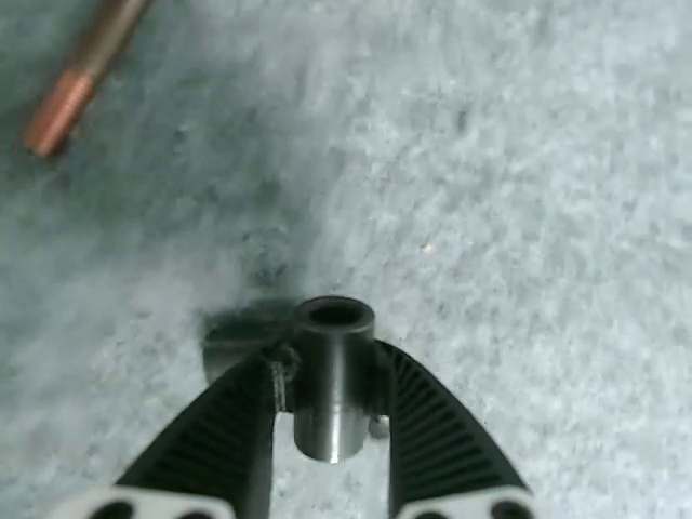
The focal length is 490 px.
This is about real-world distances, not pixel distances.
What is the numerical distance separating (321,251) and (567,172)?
8.0cm

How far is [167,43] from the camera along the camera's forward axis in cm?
13.9

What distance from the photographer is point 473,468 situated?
8.3cm

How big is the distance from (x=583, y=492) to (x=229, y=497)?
0.15 metres

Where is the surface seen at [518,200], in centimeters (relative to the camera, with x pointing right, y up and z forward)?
(5.0, 1.9, 15.3)

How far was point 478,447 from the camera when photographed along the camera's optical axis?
0.09 m

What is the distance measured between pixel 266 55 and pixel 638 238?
0.13 metres

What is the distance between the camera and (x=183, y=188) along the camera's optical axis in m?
0.15

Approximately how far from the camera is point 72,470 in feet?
0.53

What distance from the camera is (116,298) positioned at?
0.500 ft

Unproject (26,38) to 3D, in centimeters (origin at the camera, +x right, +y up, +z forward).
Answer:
(-9.4, 6.2, 13.7)

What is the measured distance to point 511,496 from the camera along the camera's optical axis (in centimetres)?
7.6

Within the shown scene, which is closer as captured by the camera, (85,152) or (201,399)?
(201,399)

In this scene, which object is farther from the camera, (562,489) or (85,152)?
(562,489)

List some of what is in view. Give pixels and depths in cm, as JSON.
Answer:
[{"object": "dark sleeve", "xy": [332, 323], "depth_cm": 11.8}]

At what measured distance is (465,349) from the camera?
0.16 metres

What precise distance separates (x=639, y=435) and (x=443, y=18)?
0.15 metres

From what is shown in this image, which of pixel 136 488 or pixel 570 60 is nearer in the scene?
pixel 136 488
